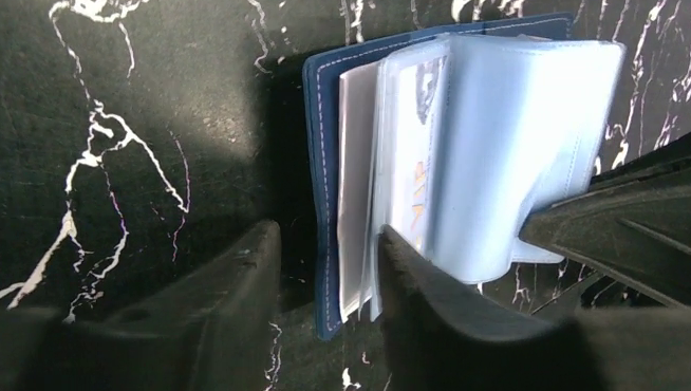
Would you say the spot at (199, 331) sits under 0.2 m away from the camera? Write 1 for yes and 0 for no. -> 1
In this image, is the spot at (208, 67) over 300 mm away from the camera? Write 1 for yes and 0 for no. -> 0
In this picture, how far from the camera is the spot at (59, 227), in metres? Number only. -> 0.119
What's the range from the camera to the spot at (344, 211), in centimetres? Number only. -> 14.9
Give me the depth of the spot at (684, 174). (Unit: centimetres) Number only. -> 16.8
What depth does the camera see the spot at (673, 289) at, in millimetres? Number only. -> 187
